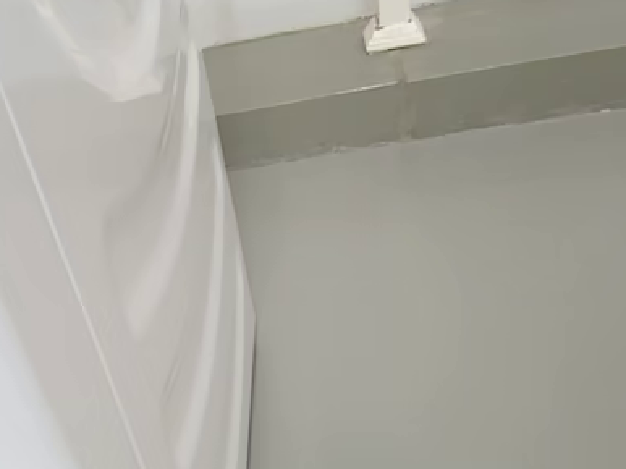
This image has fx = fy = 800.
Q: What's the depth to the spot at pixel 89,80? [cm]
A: 29.4
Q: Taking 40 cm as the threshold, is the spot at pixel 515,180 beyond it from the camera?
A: Yes.
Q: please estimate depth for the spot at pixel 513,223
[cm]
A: 77.9
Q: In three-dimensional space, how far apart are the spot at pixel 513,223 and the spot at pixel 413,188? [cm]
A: 12.1
